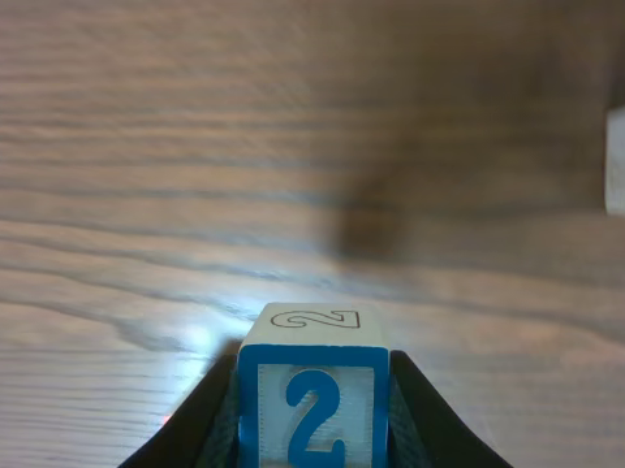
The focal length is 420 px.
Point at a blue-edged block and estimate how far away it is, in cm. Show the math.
Location: (314, 339)
Edge pixels: (240, 386), (388, 386)
Size in pixels = 388 − 240 = 148 px
True size ≈ 2.8 cm
Depth = focal length × true size ÷ size in pixels = 420 × 2.8 ÷ 148 = 7.9 cm
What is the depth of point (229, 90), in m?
0.153
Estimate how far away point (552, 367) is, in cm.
14.7
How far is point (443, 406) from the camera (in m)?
0.068
